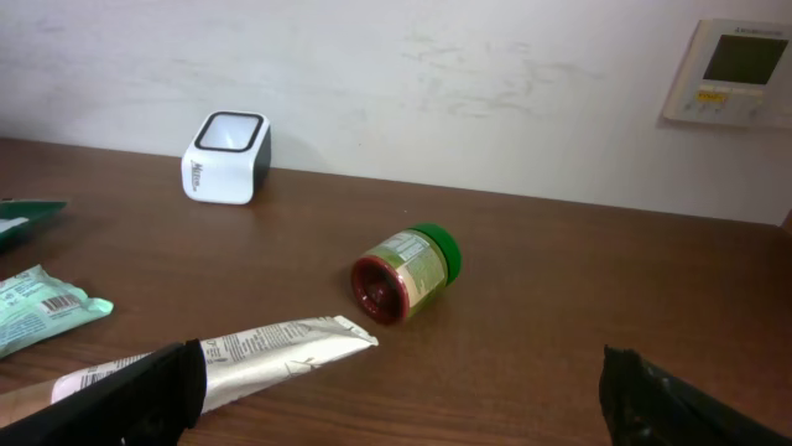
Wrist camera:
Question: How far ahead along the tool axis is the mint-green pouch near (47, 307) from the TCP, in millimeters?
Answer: 173

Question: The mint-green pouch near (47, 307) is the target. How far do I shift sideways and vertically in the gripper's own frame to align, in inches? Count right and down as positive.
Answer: [-10.3, 4.4]

